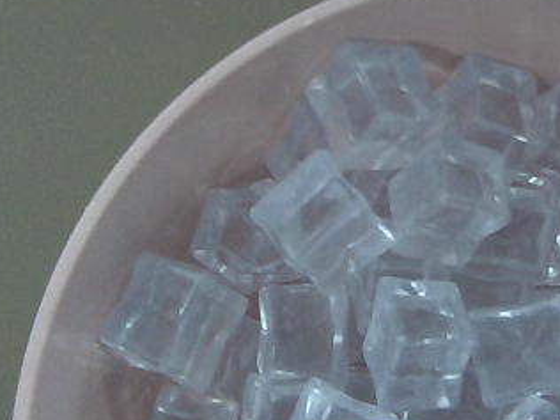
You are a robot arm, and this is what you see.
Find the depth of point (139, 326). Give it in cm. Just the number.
18.9
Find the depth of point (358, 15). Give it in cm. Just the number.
17.1
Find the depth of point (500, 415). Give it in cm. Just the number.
18.9
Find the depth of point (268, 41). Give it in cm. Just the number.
16.7
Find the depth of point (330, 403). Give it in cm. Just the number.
18.8
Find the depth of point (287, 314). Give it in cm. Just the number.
19.6
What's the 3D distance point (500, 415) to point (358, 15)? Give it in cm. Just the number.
9.7
